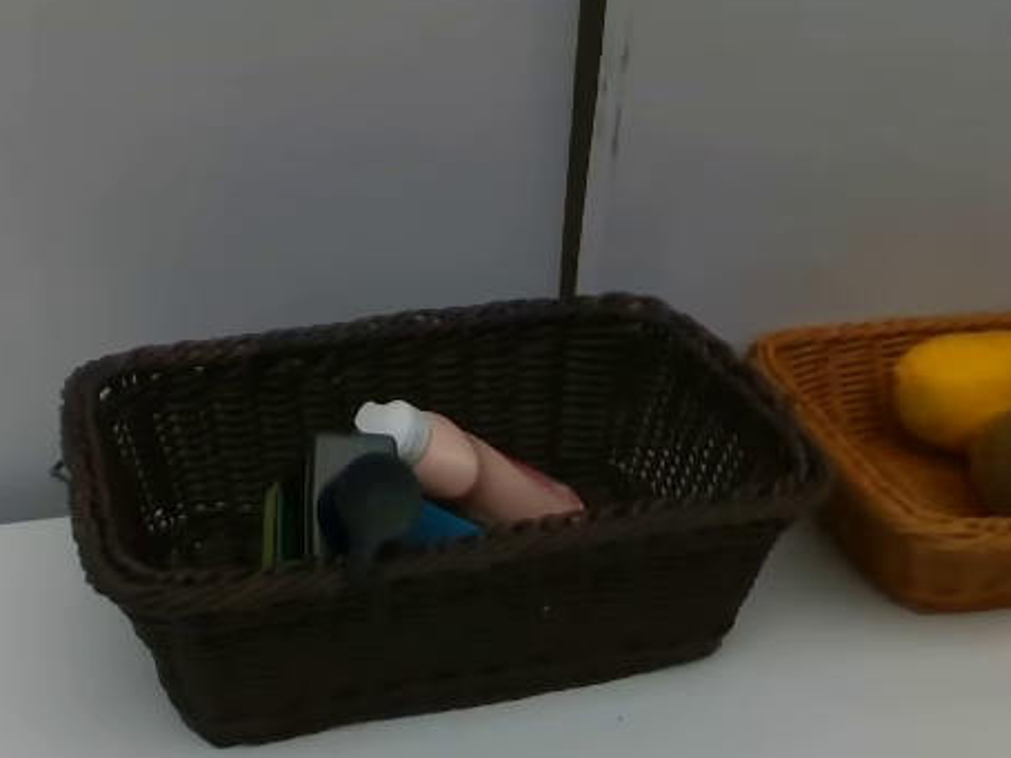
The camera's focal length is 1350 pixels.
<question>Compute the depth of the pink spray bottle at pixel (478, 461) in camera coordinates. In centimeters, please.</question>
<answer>roughly 60.4 centimeters</answer>
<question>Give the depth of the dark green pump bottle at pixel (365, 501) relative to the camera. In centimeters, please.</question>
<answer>roughly 50.0 centimeters</answer>
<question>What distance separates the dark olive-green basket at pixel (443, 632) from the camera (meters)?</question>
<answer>roughly 0.541 meters</answer>
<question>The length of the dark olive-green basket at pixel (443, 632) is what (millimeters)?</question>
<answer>roughly 301 millimeters</answer>
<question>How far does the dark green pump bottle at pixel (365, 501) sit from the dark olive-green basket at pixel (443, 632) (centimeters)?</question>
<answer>roughly 7.3 centimeters</answer>
